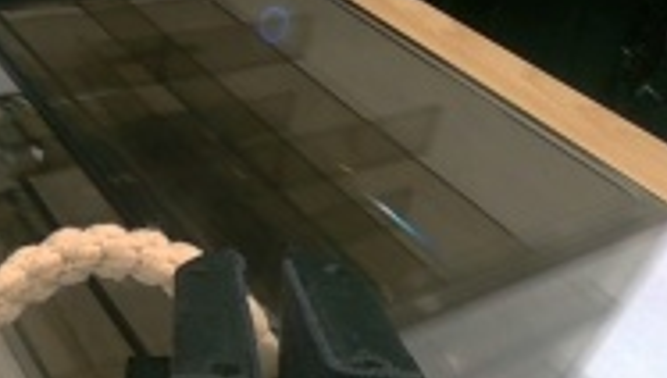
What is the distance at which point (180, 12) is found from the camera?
12.87 inches

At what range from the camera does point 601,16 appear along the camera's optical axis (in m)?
1.543

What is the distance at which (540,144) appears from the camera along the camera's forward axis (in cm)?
24.4

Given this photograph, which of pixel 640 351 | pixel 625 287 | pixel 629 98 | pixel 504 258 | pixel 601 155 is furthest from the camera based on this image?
pixel 629 98

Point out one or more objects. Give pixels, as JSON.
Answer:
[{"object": "braided ring", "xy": [33, 304]}]

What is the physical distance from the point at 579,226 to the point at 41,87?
14.0cm

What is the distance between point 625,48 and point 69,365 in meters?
1.517

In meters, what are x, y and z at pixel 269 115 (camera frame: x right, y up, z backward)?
(-0.024, 0.026, -0.279)

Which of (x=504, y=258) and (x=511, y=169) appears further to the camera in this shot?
(x=511, y=169)

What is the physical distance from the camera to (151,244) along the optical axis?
10.1 centimetres

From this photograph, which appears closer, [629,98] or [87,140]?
[87,140]

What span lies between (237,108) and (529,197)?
10.2cm

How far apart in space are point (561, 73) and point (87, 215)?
1.521 m

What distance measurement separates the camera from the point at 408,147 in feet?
0.889

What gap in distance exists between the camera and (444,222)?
0.799ft

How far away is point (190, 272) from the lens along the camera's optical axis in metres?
0.093

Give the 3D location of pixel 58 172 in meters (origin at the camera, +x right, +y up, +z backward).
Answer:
(-0.071, 0.005, -0.193)

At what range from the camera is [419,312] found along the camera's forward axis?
0.526 feet
